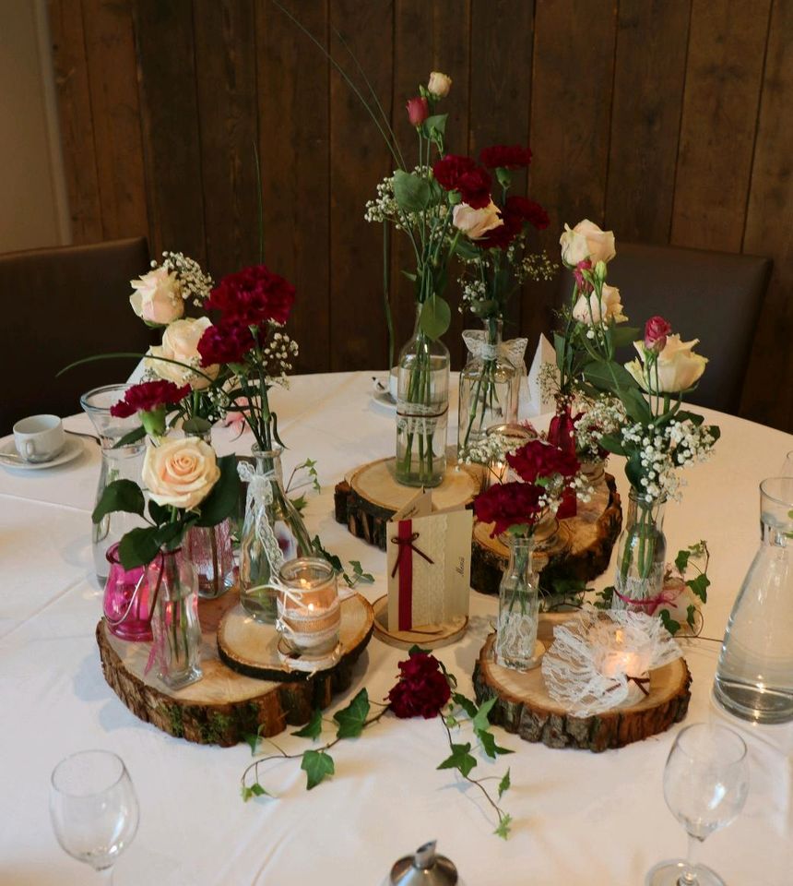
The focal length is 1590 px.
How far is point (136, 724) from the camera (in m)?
1.732
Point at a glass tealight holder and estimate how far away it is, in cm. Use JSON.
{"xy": [309, 606], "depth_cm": 171.1}
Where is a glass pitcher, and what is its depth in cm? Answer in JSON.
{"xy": [112, 467], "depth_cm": 190.4}
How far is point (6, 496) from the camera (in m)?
2.185
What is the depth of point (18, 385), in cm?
265.9
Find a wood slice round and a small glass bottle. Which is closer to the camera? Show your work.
Wood slice round: at (216, 689), depth ≈ 171.7 cm
Small glass bottle: at (422, 410), depth ≈ 206.0 cm
Compare the depths: 171.7 < 206.0
Closer to the camera: wood slice round
